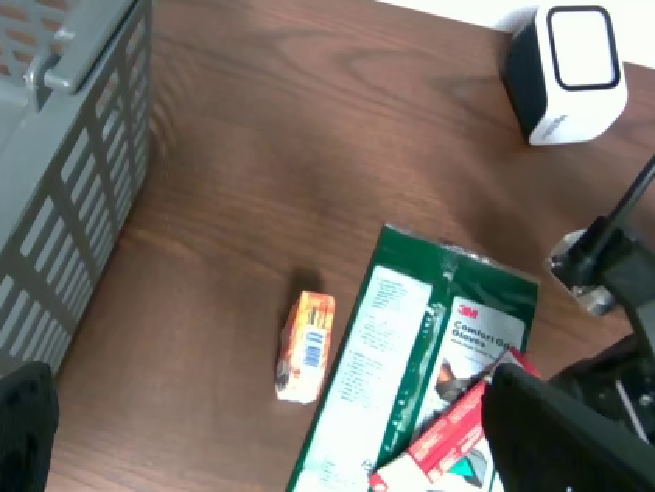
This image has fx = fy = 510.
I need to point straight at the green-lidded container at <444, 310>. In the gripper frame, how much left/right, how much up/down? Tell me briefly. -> Shift 14.7 centimeters to the right and 18.3 centimeters down.
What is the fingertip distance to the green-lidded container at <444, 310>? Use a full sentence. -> Distance from the claw tips to the green-lidded container at <444, 310> is estimated at 35.6 centimeters.
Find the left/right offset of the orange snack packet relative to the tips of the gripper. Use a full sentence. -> The side-to-side move that centers the gripper on the orange snack packet is 2.9 centimeters to the right.
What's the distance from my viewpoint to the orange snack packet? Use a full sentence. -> The distance from the camera to the orange snack packet is 36.3 centimeters.
